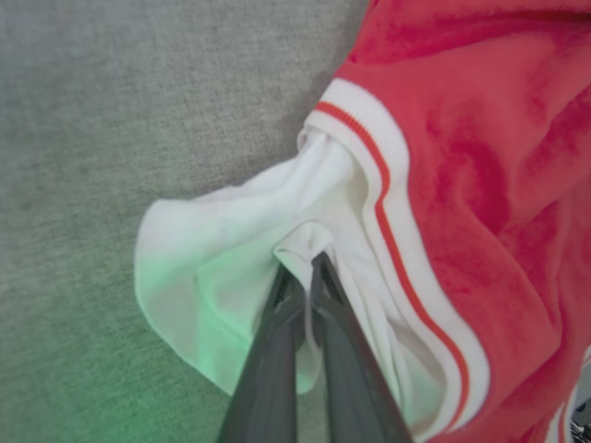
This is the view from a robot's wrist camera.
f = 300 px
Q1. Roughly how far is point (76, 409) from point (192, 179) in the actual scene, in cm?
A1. roughly 7.7 cm

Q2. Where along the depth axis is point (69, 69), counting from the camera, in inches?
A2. roughly 3.5 in

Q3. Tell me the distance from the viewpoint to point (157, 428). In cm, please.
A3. roughly 9.7 cm

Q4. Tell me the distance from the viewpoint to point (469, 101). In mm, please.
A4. roughly 113 mm

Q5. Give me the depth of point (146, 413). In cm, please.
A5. roughly 9.6 cm

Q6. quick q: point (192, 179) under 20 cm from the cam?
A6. yes

